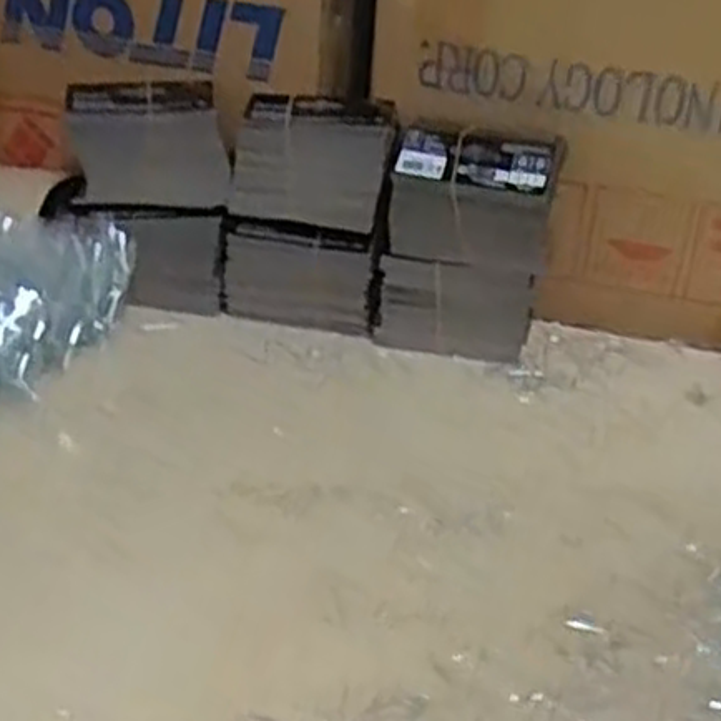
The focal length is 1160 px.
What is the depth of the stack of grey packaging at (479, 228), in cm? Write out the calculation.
Edges: (481, 128), (447, 355)
True span: about 15.6 cm
Span in pixels = sqrt((481 - 447)^2 + (355 - 128)^2) = 230 px
Distance from the camera = focal length * true span / span in pixels = 1160 * 15.6 / 230 = 78.7 cm
